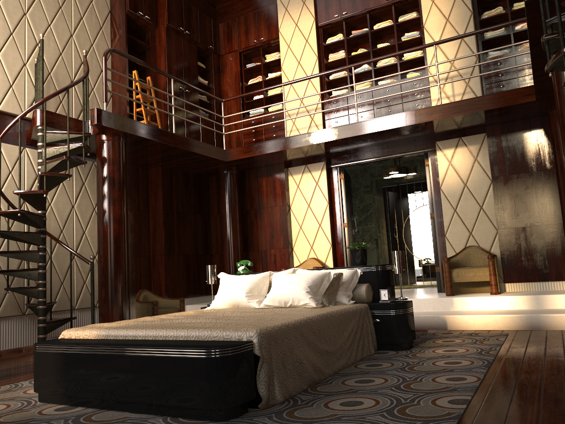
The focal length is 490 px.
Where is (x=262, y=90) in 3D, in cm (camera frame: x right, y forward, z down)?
(-26, 655, -162)

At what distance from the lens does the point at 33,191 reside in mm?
4316

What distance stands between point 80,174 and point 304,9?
12.9ft

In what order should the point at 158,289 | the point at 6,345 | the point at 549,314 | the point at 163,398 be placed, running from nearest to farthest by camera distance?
the point at 163,398
the point at 549,314
the point at 6,345
the point at 158,289

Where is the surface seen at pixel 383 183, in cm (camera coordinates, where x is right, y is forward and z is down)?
(173, 836, -49)

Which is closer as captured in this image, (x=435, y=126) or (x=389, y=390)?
(x=389, y=390)

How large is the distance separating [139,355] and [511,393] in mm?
1806

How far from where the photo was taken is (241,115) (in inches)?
300

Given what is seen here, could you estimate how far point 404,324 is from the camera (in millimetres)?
3693

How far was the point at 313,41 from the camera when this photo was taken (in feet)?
23.1

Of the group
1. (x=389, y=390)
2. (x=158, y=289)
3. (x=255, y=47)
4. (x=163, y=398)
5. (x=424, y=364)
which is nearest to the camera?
(x=163, y=398)

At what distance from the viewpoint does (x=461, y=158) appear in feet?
19.4

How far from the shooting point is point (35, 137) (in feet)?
16.7

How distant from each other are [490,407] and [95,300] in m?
4.83

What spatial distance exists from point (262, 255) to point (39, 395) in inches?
176

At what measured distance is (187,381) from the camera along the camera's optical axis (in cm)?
222

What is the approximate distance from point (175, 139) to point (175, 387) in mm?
4012

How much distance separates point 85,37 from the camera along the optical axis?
614 cm

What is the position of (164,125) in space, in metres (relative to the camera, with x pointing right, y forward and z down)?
(-1.61, 6.70, -1.18)

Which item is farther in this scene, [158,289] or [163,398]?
[158,289]

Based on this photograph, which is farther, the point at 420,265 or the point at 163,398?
the point at 420,265

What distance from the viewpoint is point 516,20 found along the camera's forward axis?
509 centimetres

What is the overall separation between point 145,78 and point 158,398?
5509 millimetres
